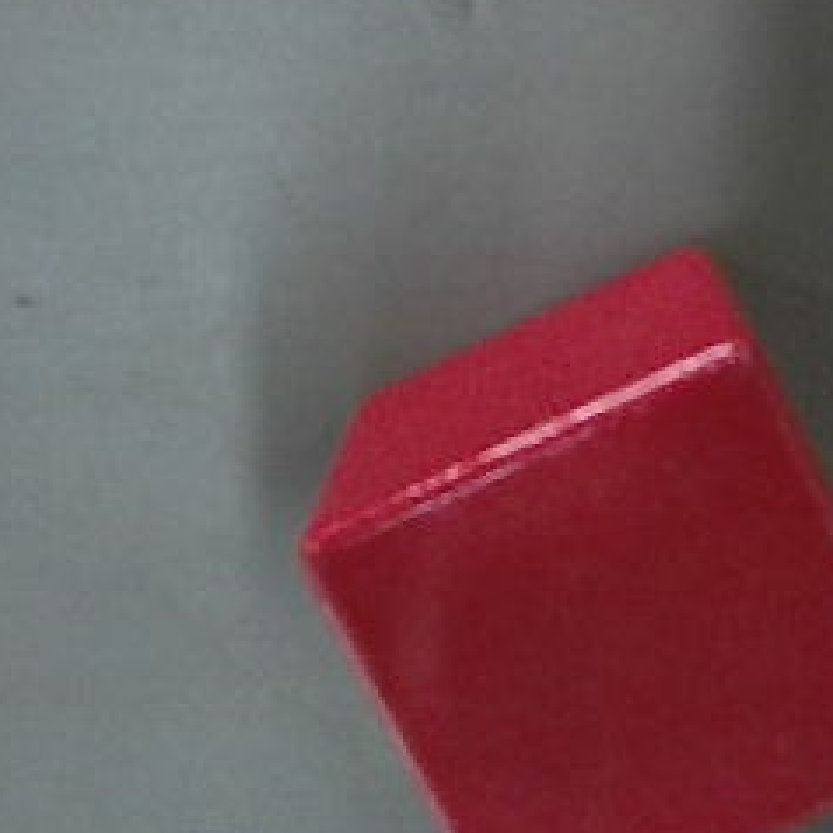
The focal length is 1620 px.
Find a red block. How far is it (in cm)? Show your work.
Position in the image: (593, 582)
Edge pixels: (381, 707), (827, 496)
Apparent span = √((827 − 381)² + (707 − 496)²) = 493 px
Actual span ≈ 4.7 cm
Distance from the camera = focal length × actual span / apparent span = 1620 × 4.7 / 493 = 15.4 cm
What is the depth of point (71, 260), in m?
0.197
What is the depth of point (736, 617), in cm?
15.6
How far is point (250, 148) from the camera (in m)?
0.196
